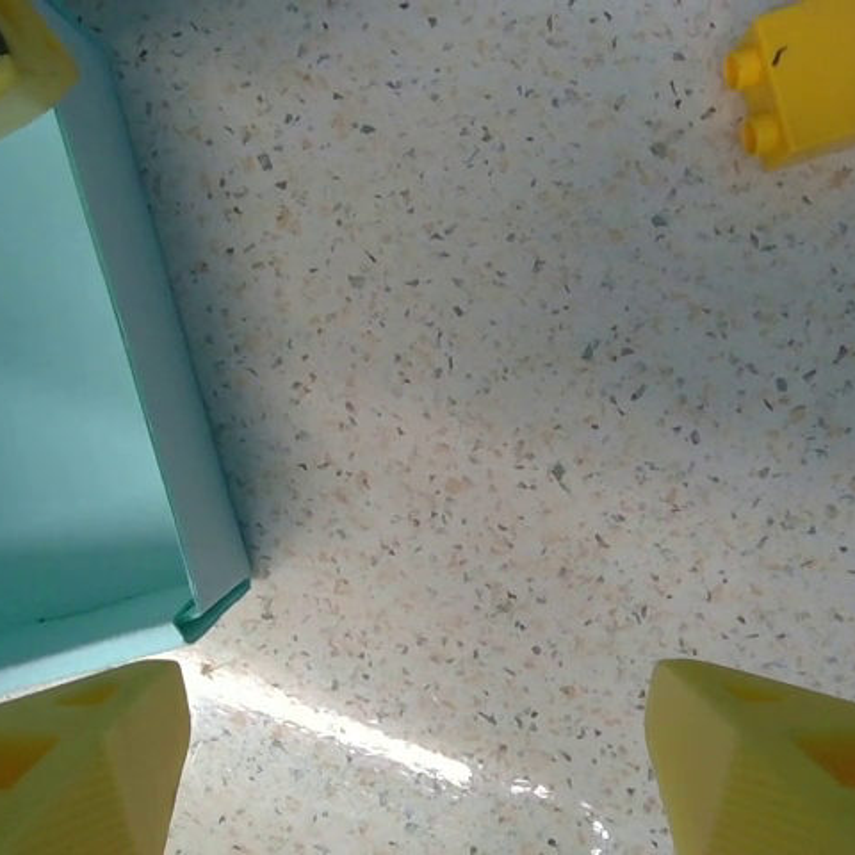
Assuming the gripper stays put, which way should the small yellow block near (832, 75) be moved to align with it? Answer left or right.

Left.

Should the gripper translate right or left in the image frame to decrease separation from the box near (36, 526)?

Left.

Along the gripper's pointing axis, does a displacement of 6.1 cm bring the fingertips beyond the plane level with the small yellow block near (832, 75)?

No.

